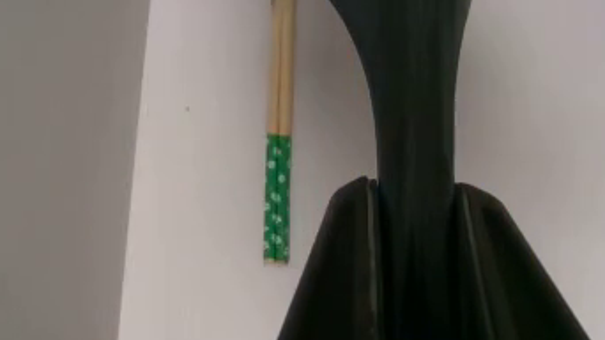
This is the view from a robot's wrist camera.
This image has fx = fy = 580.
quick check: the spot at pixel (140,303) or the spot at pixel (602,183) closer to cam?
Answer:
The spot at pixel (602,183)
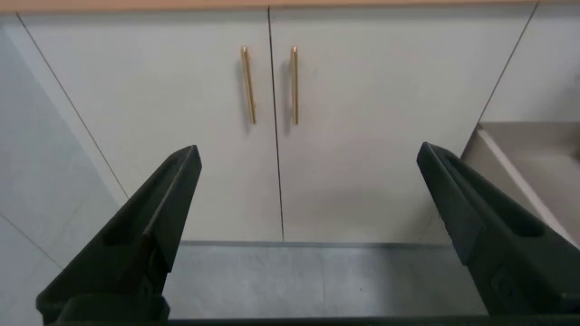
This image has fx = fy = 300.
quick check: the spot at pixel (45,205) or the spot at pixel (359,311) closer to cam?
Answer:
The spot at pixel (45,205)
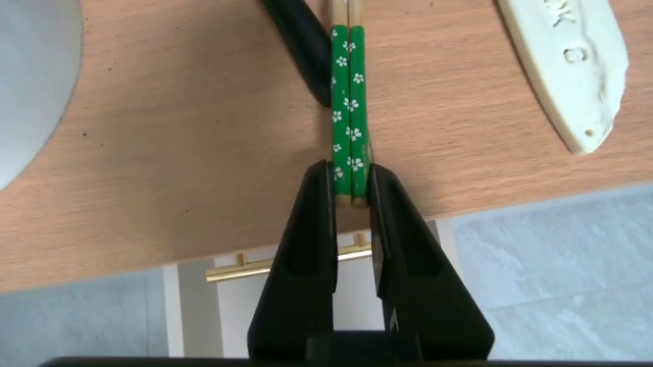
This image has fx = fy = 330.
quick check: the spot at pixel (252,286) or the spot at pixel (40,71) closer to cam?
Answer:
The spot at pixel (40,71)
